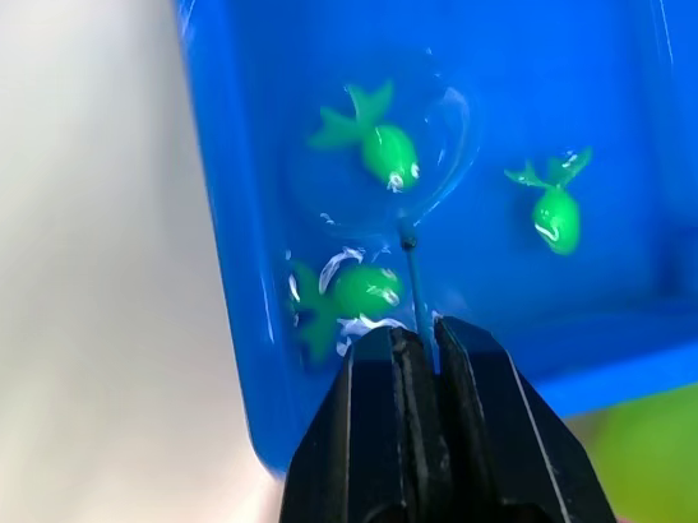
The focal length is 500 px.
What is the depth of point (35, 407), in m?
0.167
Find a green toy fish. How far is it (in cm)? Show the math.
Position in the image: (555, 214)
Endpoints: (548, 162), (568, 253)
Apparent span = √((568 − 548)² + (253 − 162)²) = 93 px
True span ≈ 3.5 cm
Depth = focal length × true span ÷ apparent span = 500 × 3.5 ÷ 93 = 18.8 cm
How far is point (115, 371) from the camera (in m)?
0.172
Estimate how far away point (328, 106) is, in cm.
16.9
